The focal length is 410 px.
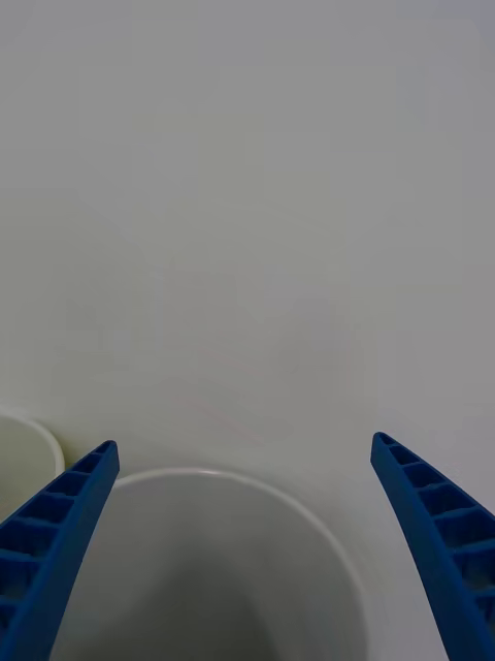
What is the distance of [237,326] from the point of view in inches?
11.24

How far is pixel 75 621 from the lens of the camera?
0.915 ft

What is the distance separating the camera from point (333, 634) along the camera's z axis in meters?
0.235

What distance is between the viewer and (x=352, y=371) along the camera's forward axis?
0.275 meters

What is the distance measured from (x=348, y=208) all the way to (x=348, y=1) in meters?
0.121

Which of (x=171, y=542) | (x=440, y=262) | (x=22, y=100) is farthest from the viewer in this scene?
(x=171, y=542)

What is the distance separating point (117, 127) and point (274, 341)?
7.24 inches

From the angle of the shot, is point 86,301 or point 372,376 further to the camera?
point 86,301

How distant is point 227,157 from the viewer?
0.267m

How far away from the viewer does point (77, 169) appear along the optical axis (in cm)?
28.8

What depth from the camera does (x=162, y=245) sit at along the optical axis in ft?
0.932

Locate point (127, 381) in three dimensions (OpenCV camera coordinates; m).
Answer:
(-0.091, 0.038, 0.319)

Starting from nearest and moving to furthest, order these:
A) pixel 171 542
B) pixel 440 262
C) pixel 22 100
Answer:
pixel 440 262 → pixel 22 100 → pixel 171 542

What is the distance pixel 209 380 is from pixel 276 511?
10.6 centimetres

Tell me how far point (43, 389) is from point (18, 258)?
0.111 meters

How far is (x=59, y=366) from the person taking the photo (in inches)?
12.99

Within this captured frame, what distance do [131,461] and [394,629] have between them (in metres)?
0.275

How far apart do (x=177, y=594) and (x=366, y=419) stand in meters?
0.206

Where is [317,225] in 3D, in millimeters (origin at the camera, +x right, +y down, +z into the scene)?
(48, -70, 263)

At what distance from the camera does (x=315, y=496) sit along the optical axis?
1.056 ft

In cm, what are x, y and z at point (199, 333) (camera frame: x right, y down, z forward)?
(-3.1, 0.0, 29.4)

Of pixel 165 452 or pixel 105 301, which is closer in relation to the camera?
pixel 105 301

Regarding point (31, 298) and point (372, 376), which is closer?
point (372, 376)
